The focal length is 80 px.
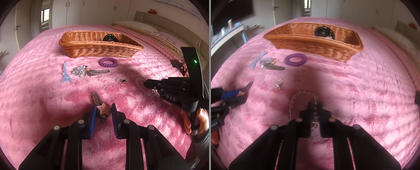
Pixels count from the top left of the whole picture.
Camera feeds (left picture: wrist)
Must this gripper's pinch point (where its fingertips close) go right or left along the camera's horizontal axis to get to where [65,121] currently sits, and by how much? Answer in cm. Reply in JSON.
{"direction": "left", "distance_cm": 5.9}

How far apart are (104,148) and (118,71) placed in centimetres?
17.9

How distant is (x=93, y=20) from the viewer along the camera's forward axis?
154.0 centimetres

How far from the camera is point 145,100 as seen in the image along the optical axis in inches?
6.10

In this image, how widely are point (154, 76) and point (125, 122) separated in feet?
0.740

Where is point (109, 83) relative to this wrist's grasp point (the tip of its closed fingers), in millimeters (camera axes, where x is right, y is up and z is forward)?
(10, 41, 43)

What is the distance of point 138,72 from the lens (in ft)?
0.741

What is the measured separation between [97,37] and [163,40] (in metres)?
0.823

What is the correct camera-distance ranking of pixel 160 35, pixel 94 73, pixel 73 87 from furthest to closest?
pixel 160 35, pixel 94 73, pixel 73 87

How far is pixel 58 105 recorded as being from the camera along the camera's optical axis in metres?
0.118

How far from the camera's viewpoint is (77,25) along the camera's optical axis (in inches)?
37.68

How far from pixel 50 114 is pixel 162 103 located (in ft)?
0.764

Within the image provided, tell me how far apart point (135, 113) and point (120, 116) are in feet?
0.187

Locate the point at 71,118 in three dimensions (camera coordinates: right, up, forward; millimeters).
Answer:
(-50, -48, 108)

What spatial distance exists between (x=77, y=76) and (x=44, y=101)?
0.293 ft

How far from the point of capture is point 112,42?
20.4cm

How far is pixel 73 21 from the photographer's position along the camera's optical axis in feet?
4.437

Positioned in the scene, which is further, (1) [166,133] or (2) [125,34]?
(2) [125,34]

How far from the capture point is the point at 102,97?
0.145m

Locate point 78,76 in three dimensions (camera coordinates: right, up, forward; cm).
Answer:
(-5.8, 2.1, 17.3)

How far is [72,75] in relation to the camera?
17.3 centimetres

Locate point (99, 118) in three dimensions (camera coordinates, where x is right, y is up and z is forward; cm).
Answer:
(-0.8, -4.8, 11.6)

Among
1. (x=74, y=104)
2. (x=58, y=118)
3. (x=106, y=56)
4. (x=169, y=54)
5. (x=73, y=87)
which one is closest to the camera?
(x=58, y=118)

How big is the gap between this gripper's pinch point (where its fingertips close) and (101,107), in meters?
0.009

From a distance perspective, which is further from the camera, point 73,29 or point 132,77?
point 73,29

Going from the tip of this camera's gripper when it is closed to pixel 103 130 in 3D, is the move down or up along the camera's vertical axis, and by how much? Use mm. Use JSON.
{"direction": "down", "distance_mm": 28}

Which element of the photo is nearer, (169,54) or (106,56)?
(106,56)
